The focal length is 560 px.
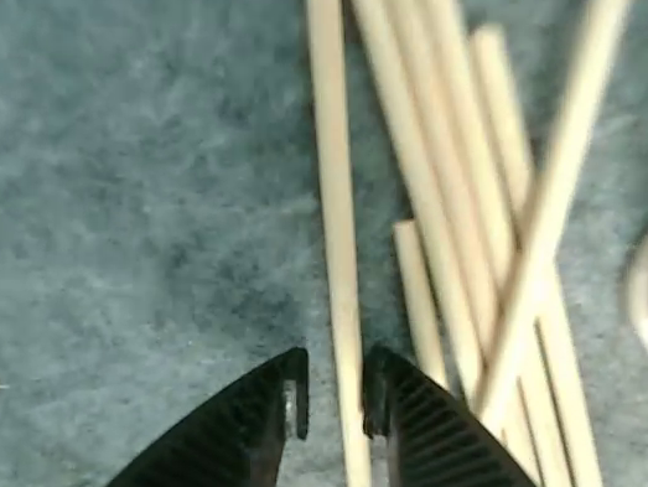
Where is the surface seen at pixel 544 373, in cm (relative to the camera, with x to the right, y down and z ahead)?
(4.7, 2.8, 11.7)

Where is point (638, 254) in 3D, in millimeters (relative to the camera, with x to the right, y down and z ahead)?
(63, 2, 110)

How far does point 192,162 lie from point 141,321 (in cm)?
3.5

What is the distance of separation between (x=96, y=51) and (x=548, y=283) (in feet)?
0.316

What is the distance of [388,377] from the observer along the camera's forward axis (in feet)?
0.365

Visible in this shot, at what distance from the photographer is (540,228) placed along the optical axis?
10.8 centimetres

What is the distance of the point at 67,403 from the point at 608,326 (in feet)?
0.385

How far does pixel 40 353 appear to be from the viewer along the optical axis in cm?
12.1

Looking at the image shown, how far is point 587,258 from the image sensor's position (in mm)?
111

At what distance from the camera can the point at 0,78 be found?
0.347 feet

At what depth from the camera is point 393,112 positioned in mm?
102

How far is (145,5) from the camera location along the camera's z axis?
102mm

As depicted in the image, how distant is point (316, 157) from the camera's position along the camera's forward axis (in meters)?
0.107

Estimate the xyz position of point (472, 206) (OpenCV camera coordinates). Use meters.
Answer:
(0.029, -0.007, 0.107)

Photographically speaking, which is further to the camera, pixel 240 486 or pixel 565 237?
pixel 565 237

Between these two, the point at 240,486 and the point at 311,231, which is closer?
the point at 240,486

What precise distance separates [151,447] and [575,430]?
8.8cm

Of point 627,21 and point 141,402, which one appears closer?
point 627,21

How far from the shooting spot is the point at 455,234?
109 millimetres

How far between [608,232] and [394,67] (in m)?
0.054

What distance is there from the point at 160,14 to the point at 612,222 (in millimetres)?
94
